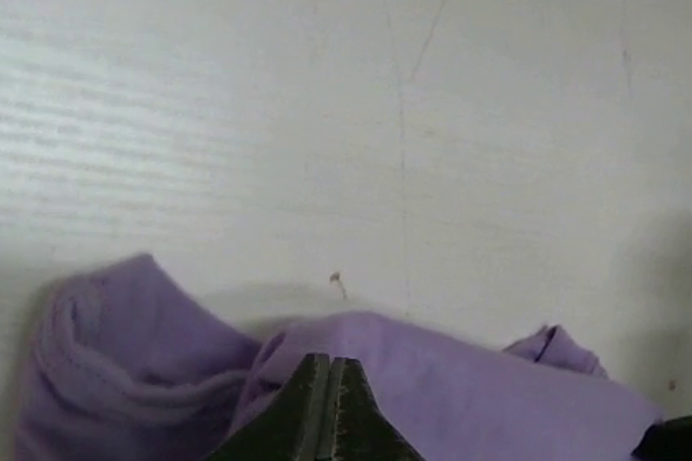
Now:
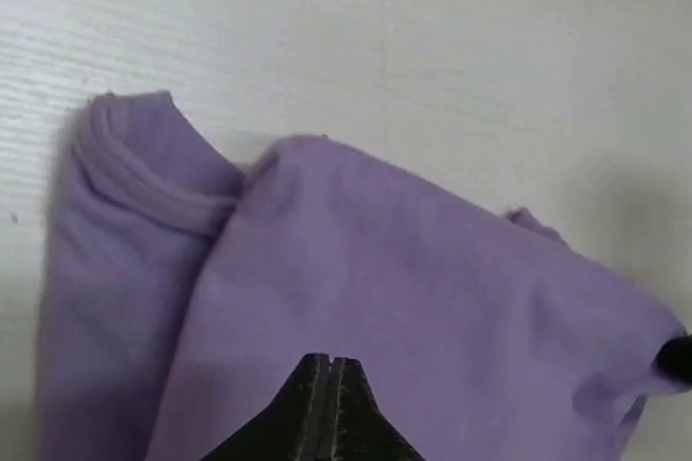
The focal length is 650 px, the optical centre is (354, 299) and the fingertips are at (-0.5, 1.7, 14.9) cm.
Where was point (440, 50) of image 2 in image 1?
[467, 159]
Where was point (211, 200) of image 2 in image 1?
[205, 384]
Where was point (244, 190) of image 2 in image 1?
[246, 356]
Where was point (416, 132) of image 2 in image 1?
[440, 257]
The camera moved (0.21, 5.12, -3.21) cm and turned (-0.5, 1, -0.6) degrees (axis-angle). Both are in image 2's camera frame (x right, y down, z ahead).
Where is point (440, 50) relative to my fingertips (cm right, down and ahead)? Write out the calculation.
In image 1: (467, 159)
Lens distortion: small
Without the rotation = (467, 159) rotated by (0.5, -1, 0.6) degrees = (457, 155)
Disparity in y = 155 - 50 = 105 px
Pixels from centre = 155 - 299 = -144 px
Depth = (focal length · move down - pixels from centre · move ahead) / disparity = (650 · 5.12 - (-144) · (-3.21)) / 105 = (3328 - 462.24) / 105 = 2865.76 / 105 = 27.3 cm
Right of the camera = (x - centre x) · depth / focal length = (440 - 354) · 27.3 / 650 = 3.6 cm
Down from the camera = (y - centre y) · depth / focal length = (50 - 299) · 27.3 / 650 = -10.5 cm
From the fingertips = (right, down, depth) - fingertips = (3.6, -10.5, 27.3) - (-0.5, 1.7, 14.9) = (4.1, -12.2, 12.4) cm
Between the fingers? no
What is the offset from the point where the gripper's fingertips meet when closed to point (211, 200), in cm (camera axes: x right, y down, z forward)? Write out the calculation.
In image 1: (205, 384)
Lens distortion: small
Without the rotation = (205, 384) rotated by (0.5, -1, 0.6) degrees = (192, 377)
Disparity in y = 377 - 200 = 177 px
Pixels from centre = 377 - 299 = 78 px
Depth = (focal length · move down - pixels from centre · move ahead) / disparity = (650 · 5.12 - 78 · (-3.21)) / 177 = (3328 - (-250.38)) / 177 = 3578.38 / 177 = 20.2 cm
Right of the camera = (x - centre x) · depth / focal length = (211 - 354) · 20.2 / 650 = -4.4 cm
Down from the camera = (y - centre y) · depth / focal length = (200 - 299) · 20.2 / 650 = -3.1 cm
From the fingertips = (right, down, depth) - fingertips = (-4.4, -3.1, 20.2) - (-0.5, 1.7, 14.9) = (-3.9, -4.8, 5.3) cm
Between the fingers? no
